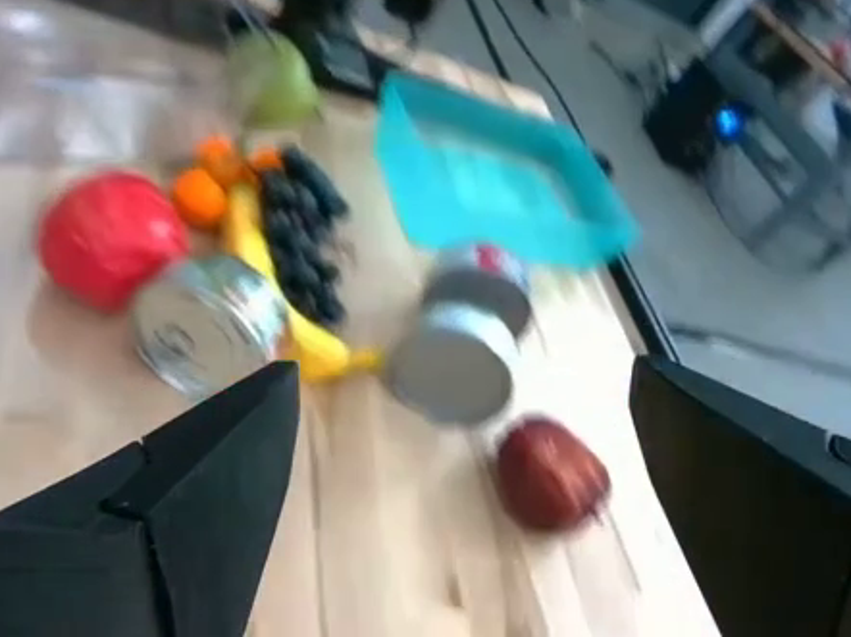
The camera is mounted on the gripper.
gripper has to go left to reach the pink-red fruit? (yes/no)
Yes
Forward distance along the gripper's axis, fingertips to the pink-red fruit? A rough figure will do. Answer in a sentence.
That'd be 23 centimeters.
